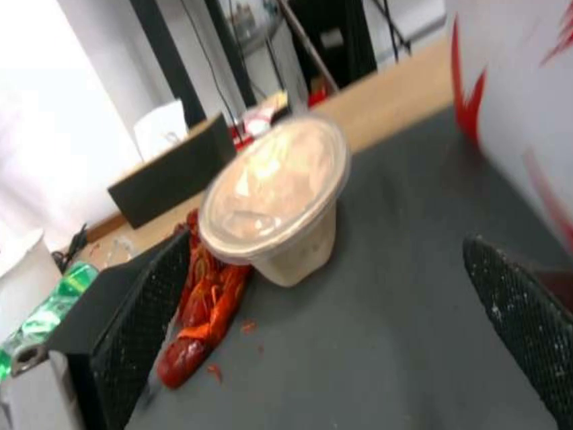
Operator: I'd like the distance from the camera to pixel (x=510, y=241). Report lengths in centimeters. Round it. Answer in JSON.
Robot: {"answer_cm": 22}
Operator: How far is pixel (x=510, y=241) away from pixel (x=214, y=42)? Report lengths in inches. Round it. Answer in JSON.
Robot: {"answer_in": 46}
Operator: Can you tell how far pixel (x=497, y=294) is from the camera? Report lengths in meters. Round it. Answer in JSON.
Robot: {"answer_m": 0.10}
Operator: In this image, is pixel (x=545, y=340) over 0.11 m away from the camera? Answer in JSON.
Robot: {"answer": false}
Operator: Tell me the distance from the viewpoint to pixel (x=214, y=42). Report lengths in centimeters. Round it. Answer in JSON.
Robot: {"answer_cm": 119}
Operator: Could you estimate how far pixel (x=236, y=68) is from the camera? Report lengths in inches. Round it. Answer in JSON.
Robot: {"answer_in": 51}
